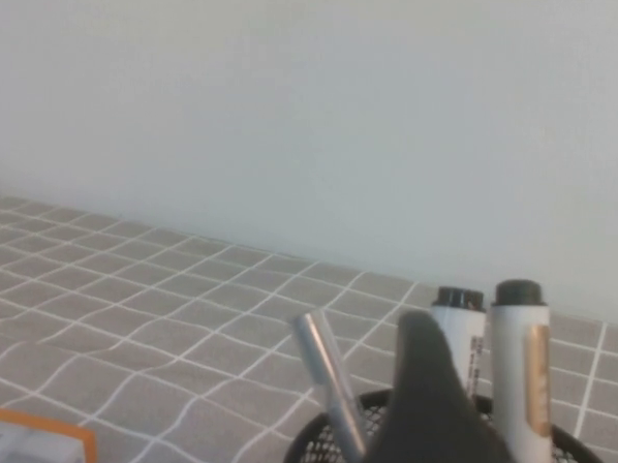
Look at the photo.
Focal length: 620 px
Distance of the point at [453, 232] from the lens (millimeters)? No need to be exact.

about 523 mm

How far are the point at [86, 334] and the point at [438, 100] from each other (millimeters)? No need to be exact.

about 320 mm

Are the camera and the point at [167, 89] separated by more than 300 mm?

yes

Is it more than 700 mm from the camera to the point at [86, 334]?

no

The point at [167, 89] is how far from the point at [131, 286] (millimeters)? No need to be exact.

about 202 mm

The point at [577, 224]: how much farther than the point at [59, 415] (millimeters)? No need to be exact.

about 121 mm

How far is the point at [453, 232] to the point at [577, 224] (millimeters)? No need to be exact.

about 94 mm

